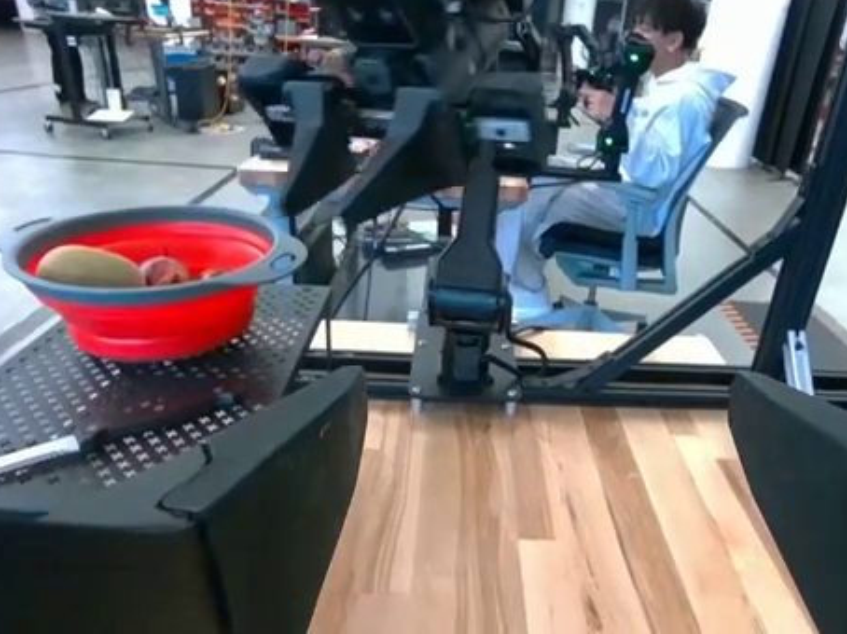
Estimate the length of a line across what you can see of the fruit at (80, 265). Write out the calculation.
True span ≈ 7.1 cm
Edges: (39, 261), (139, 272)
Span in pixels = sqrt((139 - 39)^2 + (272 - 261)^2) = 101 px
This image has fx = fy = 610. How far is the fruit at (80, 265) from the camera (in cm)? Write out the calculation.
Depth = focal length * true span / span in pixels = 610 * 7.1 / 101 = 42.9 cm
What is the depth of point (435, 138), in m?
0.31
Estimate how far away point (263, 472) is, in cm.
7.0
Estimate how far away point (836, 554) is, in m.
0.08
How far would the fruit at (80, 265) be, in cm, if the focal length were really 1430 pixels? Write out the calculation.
Depth = focal length * true span / span in pixels = 1430 * 7.1 / 101 = 100.5 cm
